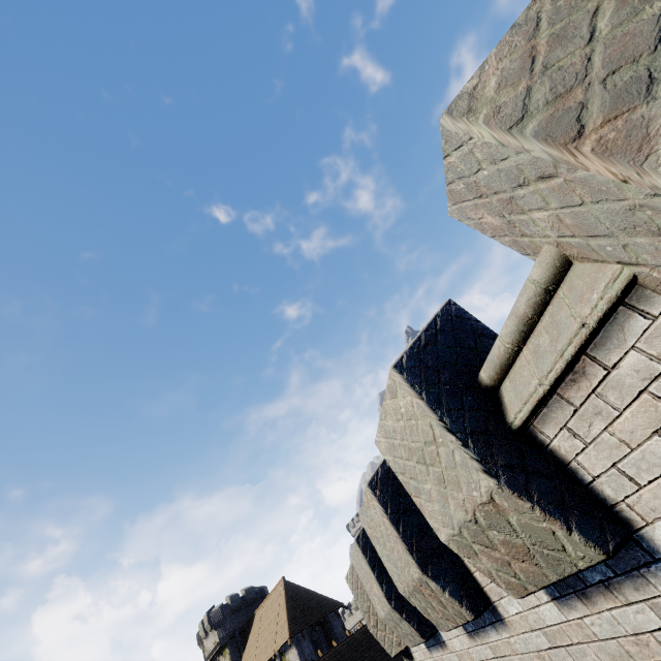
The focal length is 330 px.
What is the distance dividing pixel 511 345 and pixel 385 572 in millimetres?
5617

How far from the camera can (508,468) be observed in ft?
7.45

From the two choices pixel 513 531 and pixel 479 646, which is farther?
pixel 479 646

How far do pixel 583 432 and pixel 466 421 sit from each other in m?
0.71

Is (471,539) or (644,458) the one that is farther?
(471,539)

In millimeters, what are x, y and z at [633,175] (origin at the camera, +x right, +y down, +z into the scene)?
(984, -505, 1073)

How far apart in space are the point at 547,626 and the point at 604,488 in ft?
6.31

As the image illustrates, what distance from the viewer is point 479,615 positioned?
11.9 feet

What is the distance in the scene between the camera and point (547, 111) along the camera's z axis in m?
1.30

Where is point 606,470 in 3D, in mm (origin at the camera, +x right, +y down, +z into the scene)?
(1695, 858, 2027)

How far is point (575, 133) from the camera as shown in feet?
3.95

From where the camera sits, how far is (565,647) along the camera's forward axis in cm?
287

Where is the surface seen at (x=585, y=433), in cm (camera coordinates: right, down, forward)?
(160, 64, 207)

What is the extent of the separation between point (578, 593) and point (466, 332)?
221cm

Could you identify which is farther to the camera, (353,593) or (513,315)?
(353,593)

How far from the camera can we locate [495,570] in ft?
9.10

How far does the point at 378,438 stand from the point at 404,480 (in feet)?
1.62

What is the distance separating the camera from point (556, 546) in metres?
2.13

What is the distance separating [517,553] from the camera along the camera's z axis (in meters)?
2.44

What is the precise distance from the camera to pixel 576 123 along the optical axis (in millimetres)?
1213

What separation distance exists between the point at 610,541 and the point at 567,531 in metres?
0.22

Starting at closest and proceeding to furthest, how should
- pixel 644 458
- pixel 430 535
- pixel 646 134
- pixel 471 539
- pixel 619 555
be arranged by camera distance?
pixel 646 134, pixel 644 458, pixel 619 555, pixel 471 539, pixel 430 535

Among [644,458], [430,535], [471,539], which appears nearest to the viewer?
[644,458]
